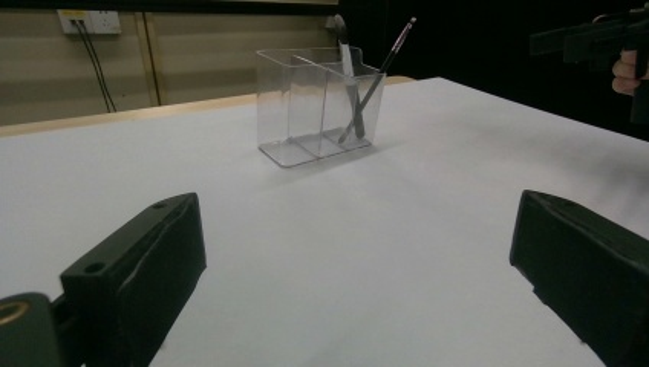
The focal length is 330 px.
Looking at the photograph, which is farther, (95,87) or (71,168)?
(95,87)

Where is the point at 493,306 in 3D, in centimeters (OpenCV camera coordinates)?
(10.7, 7.8, 20.9)

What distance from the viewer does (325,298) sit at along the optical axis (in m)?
0.20

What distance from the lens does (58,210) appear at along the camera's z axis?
247 millimetres

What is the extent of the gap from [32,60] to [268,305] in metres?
1.36

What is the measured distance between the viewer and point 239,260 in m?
0.22

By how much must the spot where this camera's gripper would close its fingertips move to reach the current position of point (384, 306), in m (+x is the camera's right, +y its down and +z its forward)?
(0.027, 0.067, 0.088)

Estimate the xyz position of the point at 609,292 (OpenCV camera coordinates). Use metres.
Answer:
(0.054, 0.021, 0.062)

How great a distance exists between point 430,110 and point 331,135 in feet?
0.81

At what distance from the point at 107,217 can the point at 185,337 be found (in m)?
0.13

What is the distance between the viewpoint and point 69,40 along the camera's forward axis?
1115 millimetres

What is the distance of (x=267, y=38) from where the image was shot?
1579 mm

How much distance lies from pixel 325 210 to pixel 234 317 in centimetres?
11.9

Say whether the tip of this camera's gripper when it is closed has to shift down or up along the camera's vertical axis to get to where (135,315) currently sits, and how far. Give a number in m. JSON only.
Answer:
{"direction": "down", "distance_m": 0.017}

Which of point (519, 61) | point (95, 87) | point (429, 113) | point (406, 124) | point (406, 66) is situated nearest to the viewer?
point (406, 124)

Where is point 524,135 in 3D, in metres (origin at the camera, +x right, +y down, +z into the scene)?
(0.285, -0.070, 0.474)

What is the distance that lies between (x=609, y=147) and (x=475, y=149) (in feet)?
0.70

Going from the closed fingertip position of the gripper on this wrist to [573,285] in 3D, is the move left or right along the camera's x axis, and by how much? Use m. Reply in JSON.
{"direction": "right", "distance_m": 0.043}

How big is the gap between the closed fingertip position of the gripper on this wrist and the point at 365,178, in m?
0.22

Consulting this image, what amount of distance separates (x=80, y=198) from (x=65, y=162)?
0.07 metres

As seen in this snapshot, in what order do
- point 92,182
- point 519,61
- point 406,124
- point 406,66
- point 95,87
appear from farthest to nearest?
point 406,66 > point 95,87 > point 519,61 > point 406,124 > point 92,182

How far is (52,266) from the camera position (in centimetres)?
20.3

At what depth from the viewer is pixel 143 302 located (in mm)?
64

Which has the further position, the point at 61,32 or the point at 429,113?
the point at 61,32

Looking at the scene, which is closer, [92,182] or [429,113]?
[92,182]

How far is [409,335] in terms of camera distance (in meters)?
0.19

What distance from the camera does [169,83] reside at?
1398 mm
